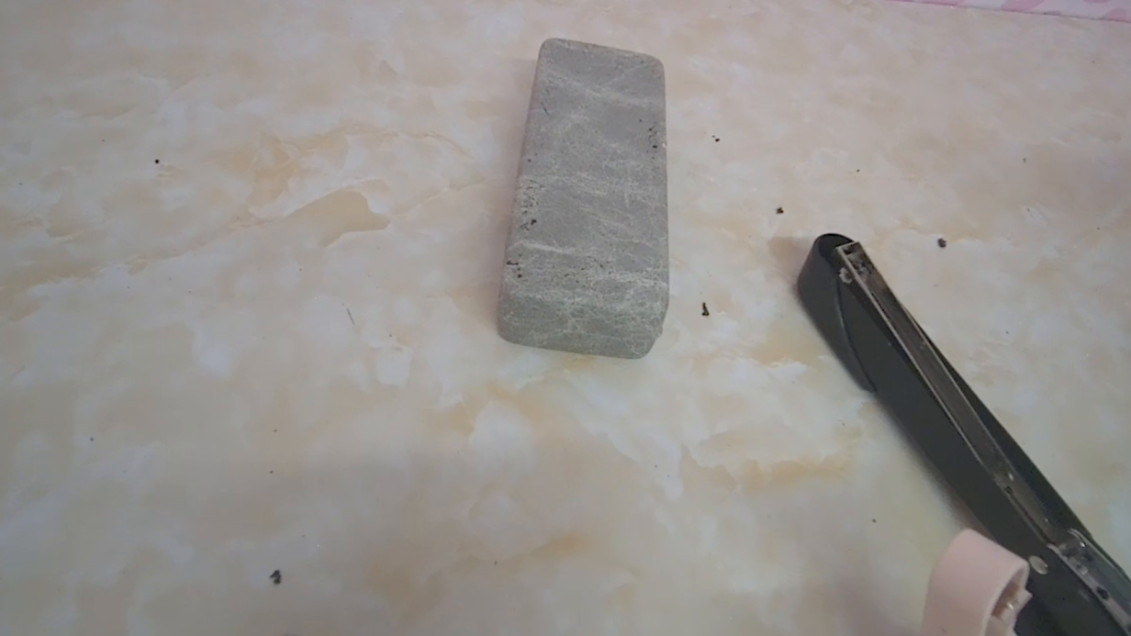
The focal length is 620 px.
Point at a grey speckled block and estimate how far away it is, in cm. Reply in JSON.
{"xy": [585, 262], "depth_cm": 24.0}
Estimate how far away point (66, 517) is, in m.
0.20
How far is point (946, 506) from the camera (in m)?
0.25
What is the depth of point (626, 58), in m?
0.32
